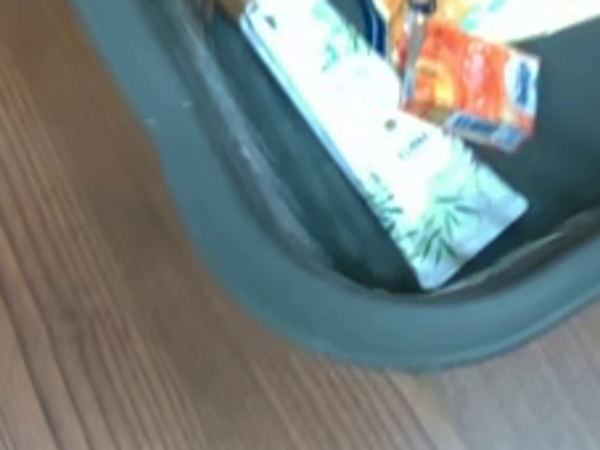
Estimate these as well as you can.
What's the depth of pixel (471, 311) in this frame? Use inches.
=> The depth is 9 in.
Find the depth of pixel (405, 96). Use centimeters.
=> It's 47 cm away.
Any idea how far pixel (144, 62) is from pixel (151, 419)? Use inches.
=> The distance is about 12 in.
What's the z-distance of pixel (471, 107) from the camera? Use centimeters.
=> It's roughly 46 cm from the lens.
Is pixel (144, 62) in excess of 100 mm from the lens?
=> Yes.
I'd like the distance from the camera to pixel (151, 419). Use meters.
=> The depth is 0.51 m.
